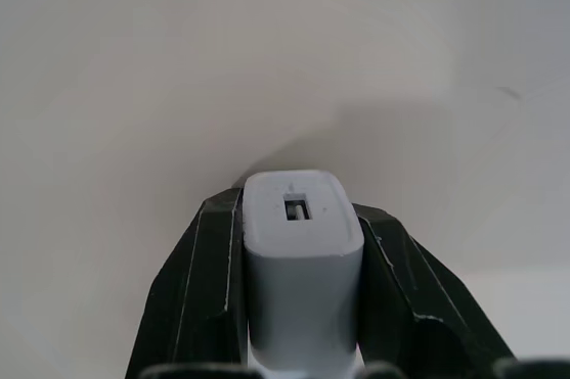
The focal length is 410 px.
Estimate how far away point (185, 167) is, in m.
0.106
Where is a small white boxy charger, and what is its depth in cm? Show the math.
Position in the image: (303, 239)
Endpoints: (248, 271), (359, 271)
Apparent size = 359 − 248 = 111 px
True size ≈ 2.0 cm
Distance from the camera = focal length × true size ÷ apparent size = 410 × 2.0 ÷ 111 = 7.4 cm
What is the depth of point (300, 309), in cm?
7.4
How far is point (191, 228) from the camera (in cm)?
7.7
